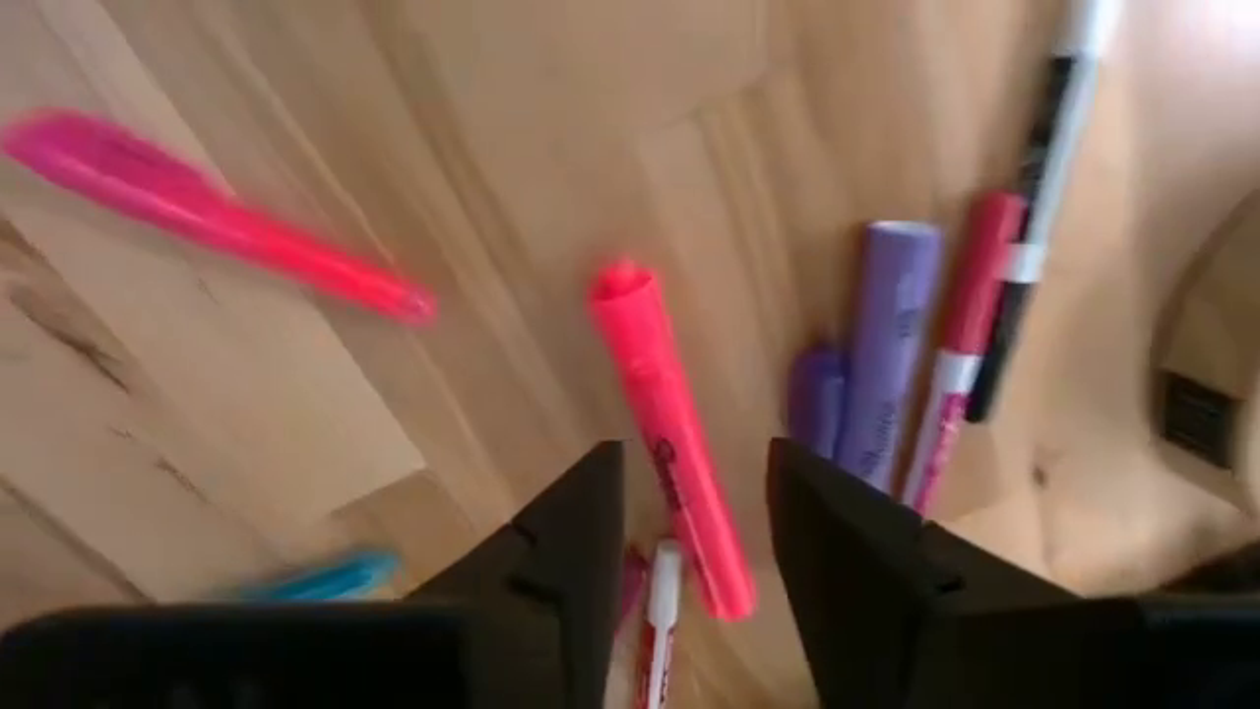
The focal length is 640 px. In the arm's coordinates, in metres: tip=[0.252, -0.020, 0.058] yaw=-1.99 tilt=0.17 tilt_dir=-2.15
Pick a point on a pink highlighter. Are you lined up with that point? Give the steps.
Pink highlighter: at (670, 434)
Spot straight below the gripper: (641, 341)
Gap right in the picture ~ 0.008 m
Gap up in the picture ~ -0.028 m
Picture right, in the arm's axes = (cos(yaw), sin(yaw)) = (cos(-1.99), sin(-1.99)) = (-0.407, -0.913)
Picture up, in the arm's axes = (-sin(yaw), cos(yaw)) = (0.913, -0.407)
Move = gap right * picture right + gap up * picture up = 0.008 * (-0.407, -0.913) + (-0.028) * (0.913, -0.407) = (-0.029, 0.004) m
New position = tip + move = (0.252, -0.020) + (-0.029, 0.004) = (0.223, -0.016) m
Length of the move = sqrt((-0.029)**2 + 0.004**2) = 0.029 m
Lined up (within 0.02 m)? 0.029 >= 0.02, so no
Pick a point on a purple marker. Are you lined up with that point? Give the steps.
Purple marker: at (888, 337)
Spot straight below the gripper: (641, 341)
Gap right in the picture ~ 0.069 m
Gap up in the picture ~ -0.002 m
Picture right, in the arm's axes = (cos(yaw), sin(yaw)) = (cos(-1.99), sin(-1.99)) = (-0.407, -0.913)
Picture up, in the arm's axes = (-sin(yaw), cos(yaw)) = (0.913, -0.407)
Move = gap right * picture right + gap up * picture up = 0.069 * (-0.407, -0.913) + (-0.002) * (0.913, -0.407) = (-0.030, -0.062) m
New position = tip + move = (0.252, -0.020) + (-0.030, -0.062) = (0.222, -0.082) m
Length of the move = sqrt((-0.030)**2 + (-0.062)**2) = 0.069 m
Lined up (within 0.02 m)? 0.069 >= 0.02, so no
